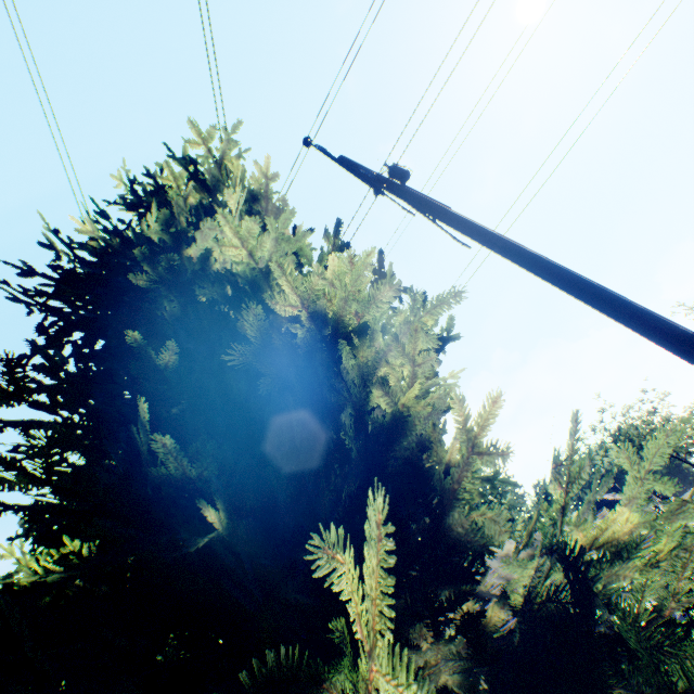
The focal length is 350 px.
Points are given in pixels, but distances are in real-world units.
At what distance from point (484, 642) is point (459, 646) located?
0.19 m

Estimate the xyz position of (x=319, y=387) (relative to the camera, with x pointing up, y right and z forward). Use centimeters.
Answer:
(-21, -14, 181)

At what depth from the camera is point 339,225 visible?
12.5 feet

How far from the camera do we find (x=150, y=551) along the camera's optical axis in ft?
5.77

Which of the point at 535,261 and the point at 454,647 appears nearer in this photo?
the point at 454,647

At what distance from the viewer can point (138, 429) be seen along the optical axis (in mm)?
2184

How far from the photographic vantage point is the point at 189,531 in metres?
1.52

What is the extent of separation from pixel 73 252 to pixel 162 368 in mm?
2448

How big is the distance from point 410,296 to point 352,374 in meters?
0.56

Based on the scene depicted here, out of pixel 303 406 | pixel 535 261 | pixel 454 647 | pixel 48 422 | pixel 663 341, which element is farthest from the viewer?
pixel 535 261

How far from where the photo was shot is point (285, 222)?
90.7 inches

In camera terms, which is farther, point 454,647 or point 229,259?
point 229,259

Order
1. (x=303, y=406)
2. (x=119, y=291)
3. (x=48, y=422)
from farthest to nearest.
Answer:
(x=119, y=291) > (x=48, y=422) > (x=303, y=406)

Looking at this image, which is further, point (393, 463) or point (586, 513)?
point (393, 463)

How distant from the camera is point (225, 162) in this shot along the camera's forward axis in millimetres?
4191

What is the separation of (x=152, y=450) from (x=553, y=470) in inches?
68.8

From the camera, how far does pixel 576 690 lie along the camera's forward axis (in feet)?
3.61

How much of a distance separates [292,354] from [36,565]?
6.34 metres

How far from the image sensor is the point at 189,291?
95.1 inches

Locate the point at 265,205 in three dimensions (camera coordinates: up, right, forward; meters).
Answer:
(1.74, -1.01, 4.27)

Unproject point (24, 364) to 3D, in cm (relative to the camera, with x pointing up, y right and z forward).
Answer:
(-9, -169, 181)

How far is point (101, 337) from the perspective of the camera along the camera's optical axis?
13.4 feet

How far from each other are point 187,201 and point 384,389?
13.4ft
